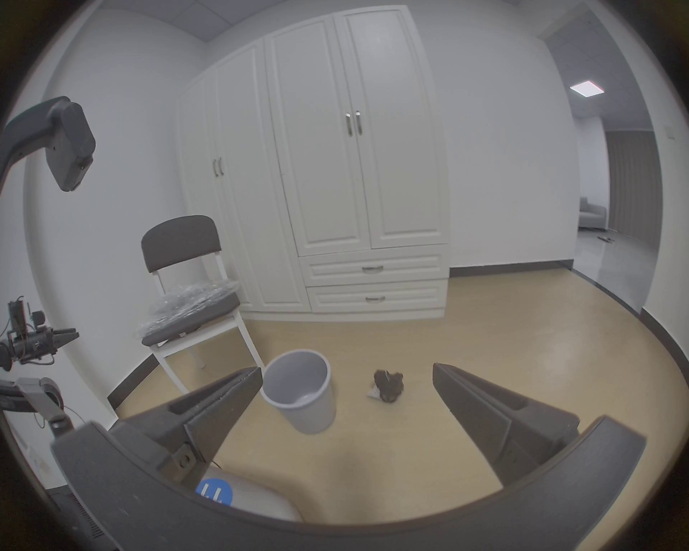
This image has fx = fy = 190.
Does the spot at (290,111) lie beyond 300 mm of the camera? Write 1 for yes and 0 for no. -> 1
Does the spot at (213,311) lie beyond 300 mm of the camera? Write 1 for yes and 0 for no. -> 1
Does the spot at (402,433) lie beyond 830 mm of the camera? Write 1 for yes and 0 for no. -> 0
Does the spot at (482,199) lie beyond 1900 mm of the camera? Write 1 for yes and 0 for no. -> 0
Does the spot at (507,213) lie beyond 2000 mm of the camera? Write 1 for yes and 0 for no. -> 0
